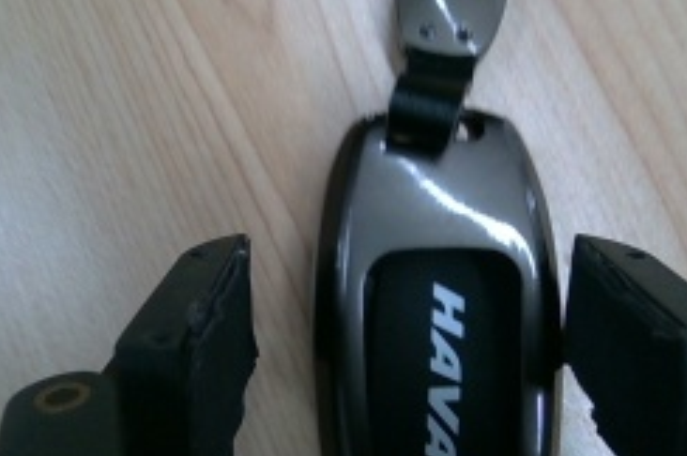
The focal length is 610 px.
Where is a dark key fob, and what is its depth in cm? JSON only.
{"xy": [437, 313], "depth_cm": 10.4}
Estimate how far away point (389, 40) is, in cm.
11.9
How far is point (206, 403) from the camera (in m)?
0.07
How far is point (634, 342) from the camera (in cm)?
7.6
